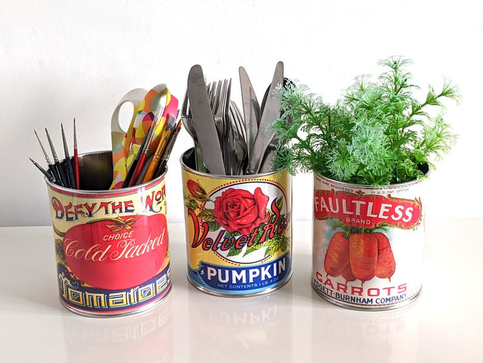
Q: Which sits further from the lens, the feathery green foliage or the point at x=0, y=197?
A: the point at x=0, y=197
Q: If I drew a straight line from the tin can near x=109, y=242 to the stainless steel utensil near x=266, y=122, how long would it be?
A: about 0.167 metres
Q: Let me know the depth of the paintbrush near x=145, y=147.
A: about 0.776 metres
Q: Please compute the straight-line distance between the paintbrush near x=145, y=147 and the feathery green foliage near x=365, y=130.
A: about 0.190 metres
